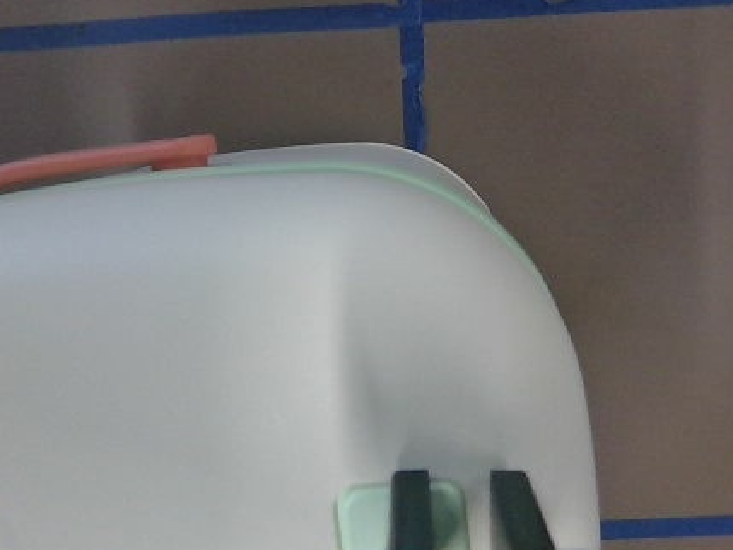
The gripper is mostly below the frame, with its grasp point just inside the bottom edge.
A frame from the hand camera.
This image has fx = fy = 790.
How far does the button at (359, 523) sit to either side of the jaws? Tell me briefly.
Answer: Close to 0.021 m to the left.
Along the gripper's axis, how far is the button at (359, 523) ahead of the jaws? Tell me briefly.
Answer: 0.007 m along the approach axis.
